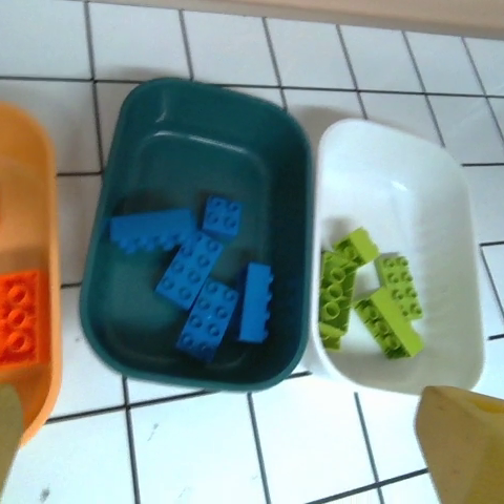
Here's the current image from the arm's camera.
axial distance tip to the orange tray at 36,142: 24.8 cm
axial distance tip to the white tray at 403,168: 35.8 cm
axial distance tip to the teal tray at 193,116: 32.8 cm
the orange tray at 36,142 L-R distance from jaws: 13.6 cm to the left
the teal tray at 193,116 lateral offset from jaws: 2.0 cm to the left
the white tray at 403,168 horizontal side vs hand: right
